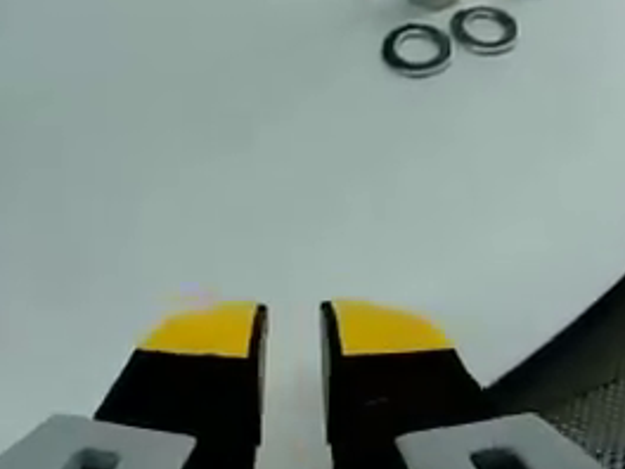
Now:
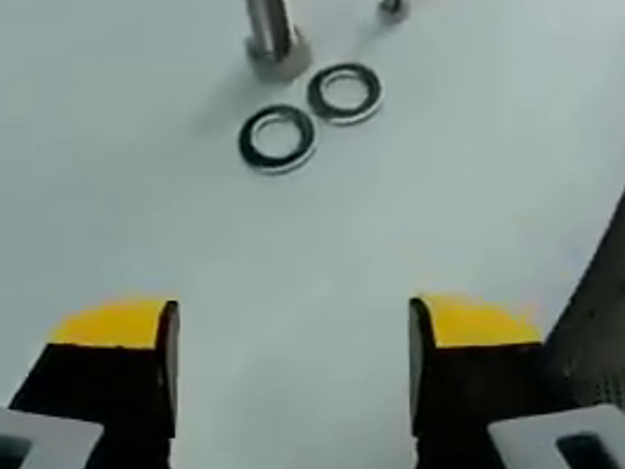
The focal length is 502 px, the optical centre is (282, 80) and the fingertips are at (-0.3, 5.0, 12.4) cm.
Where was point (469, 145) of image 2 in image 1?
[587, 98]
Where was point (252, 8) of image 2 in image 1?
out of view
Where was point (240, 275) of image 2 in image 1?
[355, 152]
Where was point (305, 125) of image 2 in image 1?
[444, 44]
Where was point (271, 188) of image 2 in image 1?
[403, 90]
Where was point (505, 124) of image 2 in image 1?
[622, 90]
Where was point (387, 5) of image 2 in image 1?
out of view
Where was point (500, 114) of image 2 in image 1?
[619, 82]
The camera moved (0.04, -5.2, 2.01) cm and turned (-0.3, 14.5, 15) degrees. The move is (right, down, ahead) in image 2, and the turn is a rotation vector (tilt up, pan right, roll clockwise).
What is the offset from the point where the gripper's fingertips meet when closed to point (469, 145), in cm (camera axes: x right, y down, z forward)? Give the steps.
Match in image 1: (587, 98)
Lens distortion: too large to triangulate
Estimated depth ≈ 21.4 cm
Right of the camera ≈ 8.5 cm
Down from the camera ≈ 2.9 cm
Offset = (right, down, depth) − fingertips = (8.5, 2.9, 21.4) − (-0.3, 5.0, 12.4) = (8.8, -2.1, 9.0) cm
Between the fingers? no
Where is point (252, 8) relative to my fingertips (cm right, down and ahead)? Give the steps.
Match in image 1: out of view, so can't triangulate
Estimated depth ≈ 22.8 cm
Right of the camera = (x − centre x) × depth ÷ focal length = (252 − 282) × 22.8 ÷ 502 = -1.4 cm
Down from the camera = (y − centre y) × depth ÷ focal length = (8 − 80) × 22.8 ÷ 502 = -3.3 cm
Offset = (right, down, depth) − fingertips = (-1.4, -3.3, 22.8) − (-0.3, 5.0, 12.4) = (-1.1, -8.3, 10.4) cm
Between the fingers? no
